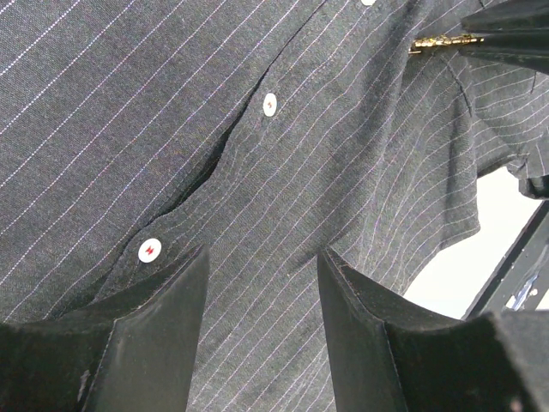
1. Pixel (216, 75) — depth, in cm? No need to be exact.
about 16 centimeters
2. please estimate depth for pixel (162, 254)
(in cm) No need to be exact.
about 16 centimeters
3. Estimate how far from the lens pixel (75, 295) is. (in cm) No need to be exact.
about 15 centimeters
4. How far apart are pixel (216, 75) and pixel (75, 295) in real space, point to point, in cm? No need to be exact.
about 12 centimeters
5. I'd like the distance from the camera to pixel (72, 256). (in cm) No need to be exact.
about 14 centimeters
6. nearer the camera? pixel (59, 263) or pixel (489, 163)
pixel (59, 263)
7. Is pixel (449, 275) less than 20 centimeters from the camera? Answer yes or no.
no
